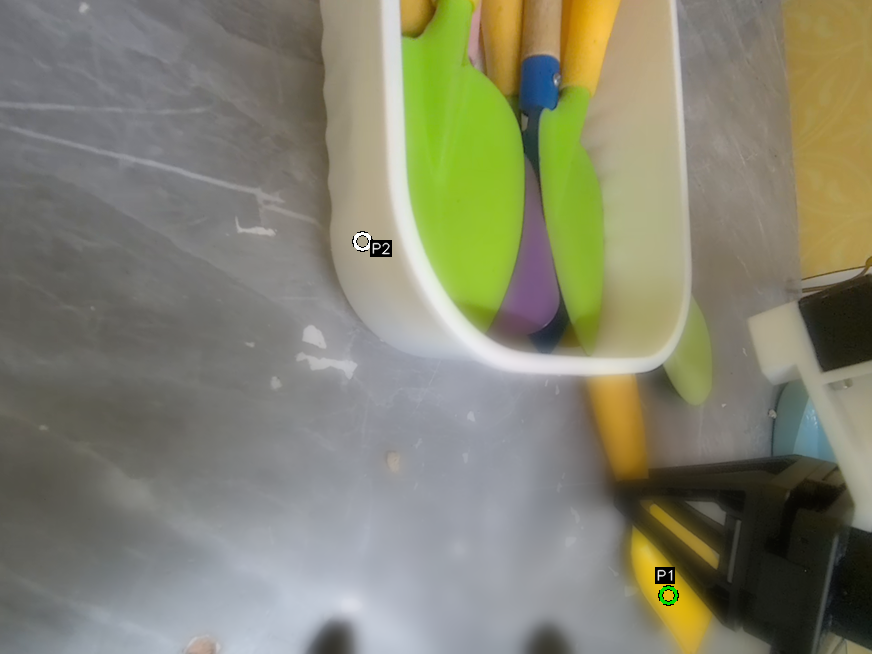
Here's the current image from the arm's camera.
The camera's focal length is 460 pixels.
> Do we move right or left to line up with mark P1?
right
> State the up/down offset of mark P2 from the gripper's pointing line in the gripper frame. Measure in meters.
up 0.064
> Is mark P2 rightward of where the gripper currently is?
nope
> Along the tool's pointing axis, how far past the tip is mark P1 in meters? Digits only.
0.139
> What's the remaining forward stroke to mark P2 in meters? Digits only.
0.078
